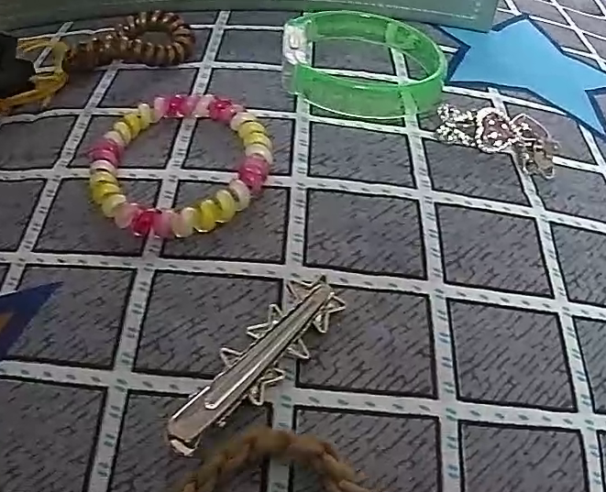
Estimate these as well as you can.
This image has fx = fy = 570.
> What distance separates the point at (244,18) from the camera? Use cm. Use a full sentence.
The point at (244,18) sits 27.7 cm from the camera.
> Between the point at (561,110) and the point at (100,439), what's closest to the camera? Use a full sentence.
Of the point at (561,110) and the point at (100,439), the shallower in depth is the point at (100,439).
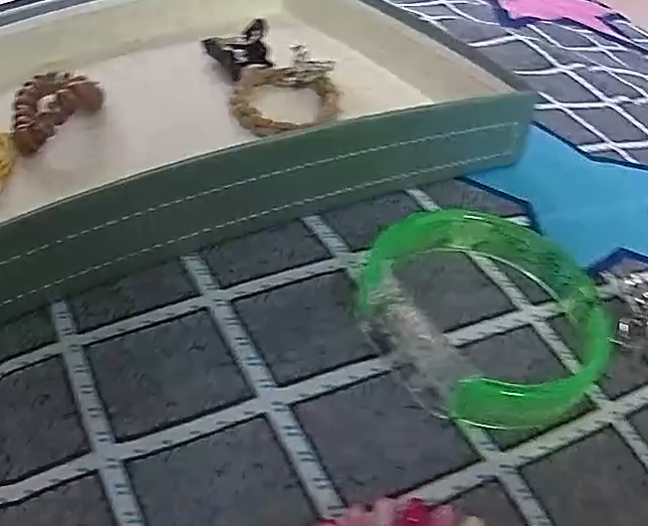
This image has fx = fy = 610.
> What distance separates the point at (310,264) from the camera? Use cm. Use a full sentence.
The point at (310,264) sits 18.8 cm from the camera.
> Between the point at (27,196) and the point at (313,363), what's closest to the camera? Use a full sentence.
Of the point at (27,196) and the point at (313,363), the shallower in depth is the point at (313,363).
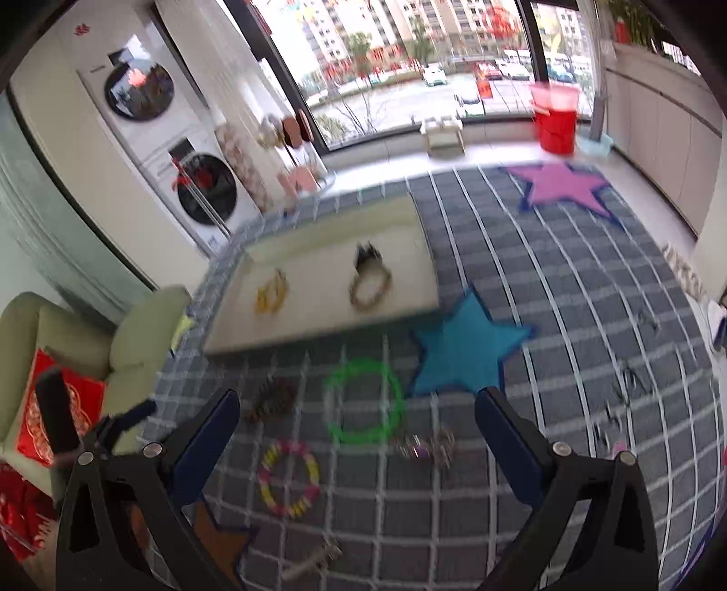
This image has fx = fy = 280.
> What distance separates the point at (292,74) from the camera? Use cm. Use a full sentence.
The point at (292,74) sits 141.5 cm from the camera.
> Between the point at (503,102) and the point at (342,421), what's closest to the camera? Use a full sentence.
Of the point at (503,102) and the point at (342,421), the shallower in depth is the point at (342,421).
